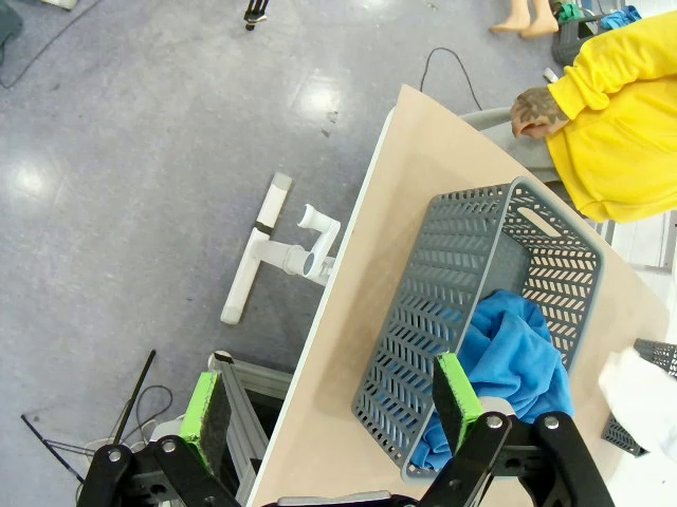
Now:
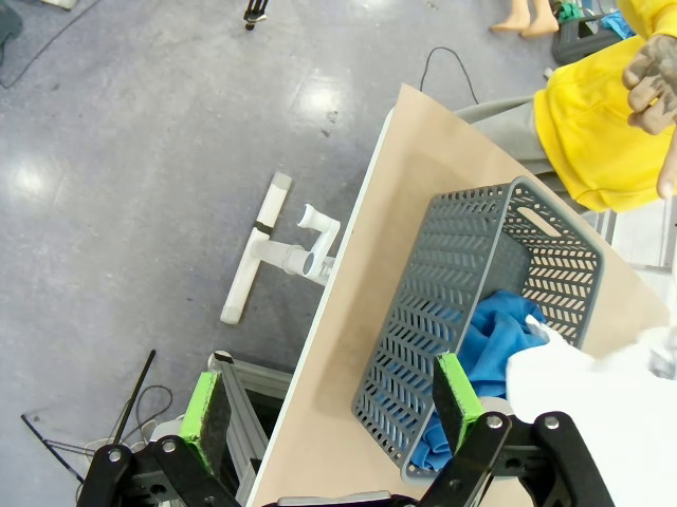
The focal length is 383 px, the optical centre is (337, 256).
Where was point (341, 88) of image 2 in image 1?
[341, 88]
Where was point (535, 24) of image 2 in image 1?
[535, 25]
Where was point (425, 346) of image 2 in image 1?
[425, 346]
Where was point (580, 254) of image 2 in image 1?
[580, 254]
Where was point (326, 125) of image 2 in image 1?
[326, 125]
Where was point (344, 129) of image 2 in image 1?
[344, 129]
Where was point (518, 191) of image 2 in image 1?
[518, 191]
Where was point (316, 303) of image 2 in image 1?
[316, 303]
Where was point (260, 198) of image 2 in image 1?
[260, 198]
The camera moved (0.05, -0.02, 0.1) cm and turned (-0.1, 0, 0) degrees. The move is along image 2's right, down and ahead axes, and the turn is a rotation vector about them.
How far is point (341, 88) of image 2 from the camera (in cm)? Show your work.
Same point in image 1: (341, 88)
Lens distortion: too large to triangulate
Depth ≈ 129.1 cm
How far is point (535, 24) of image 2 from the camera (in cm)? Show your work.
Same point in image 1: (535, 25)
Lens distortion: too large to triangulate
Depth ≈ 159.5 cm
